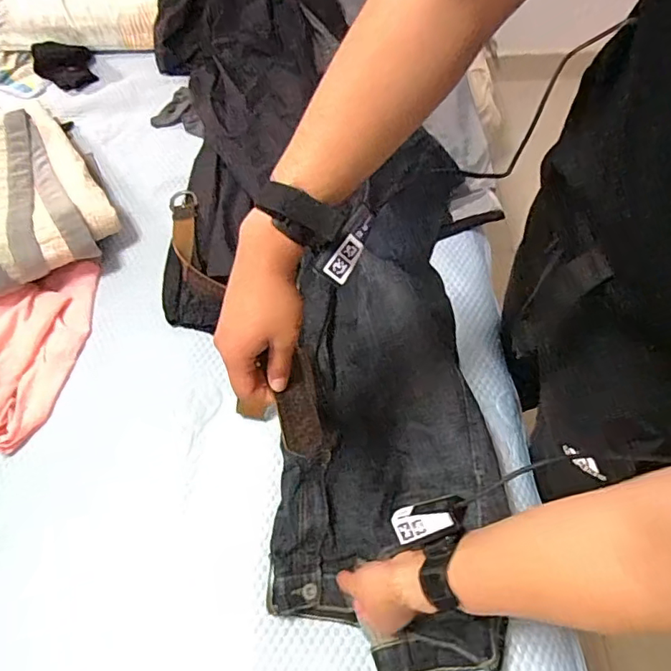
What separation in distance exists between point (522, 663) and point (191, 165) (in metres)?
0.943

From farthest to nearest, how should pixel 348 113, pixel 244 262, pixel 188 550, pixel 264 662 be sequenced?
pixel 188 550 → pixel 264 662 → pixel 244 262 → pixel 348 113

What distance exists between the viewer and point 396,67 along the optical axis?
0.372 m

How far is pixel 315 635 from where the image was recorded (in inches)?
25.27

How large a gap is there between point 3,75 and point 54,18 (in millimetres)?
180

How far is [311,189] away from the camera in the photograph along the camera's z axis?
15.64 inches

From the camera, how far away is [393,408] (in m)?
0.760

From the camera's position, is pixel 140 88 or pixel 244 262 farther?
pixel 140 88

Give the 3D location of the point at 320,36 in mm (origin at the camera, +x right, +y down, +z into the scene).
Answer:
(-30, -603, 1034)

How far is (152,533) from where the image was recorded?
27.12 inches

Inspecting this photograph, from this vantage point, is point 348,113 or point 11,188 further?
point 11,188

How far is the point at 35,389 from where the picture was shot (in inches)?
30.27

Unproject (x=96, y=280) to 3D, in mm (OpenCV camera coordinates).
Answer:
(-408, -94, 873)

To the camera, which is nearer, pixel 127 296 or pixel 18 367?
pixel 18 367

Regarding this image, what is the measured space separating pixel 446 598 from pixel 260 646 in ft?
0.894

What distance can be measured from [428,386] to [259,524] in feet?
0.992

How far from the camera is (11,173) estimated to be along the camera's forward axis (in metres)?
0.883

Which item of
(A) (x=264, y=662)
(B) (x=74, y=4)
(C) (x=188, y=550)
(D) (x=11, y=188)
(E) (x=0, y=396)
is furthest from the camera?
(B) (x=74, y=4)

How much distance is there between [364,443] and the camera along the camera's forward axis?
0.736 m

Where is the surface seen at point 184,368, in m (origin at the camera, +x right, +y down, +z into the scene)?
(-0.237, 0.050, 0.814)

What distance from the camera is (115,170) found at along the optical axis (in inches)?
39.65

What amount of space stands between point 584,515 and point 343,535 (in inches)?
13.29

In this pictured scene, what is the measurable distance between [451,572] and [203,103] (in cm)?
96.2
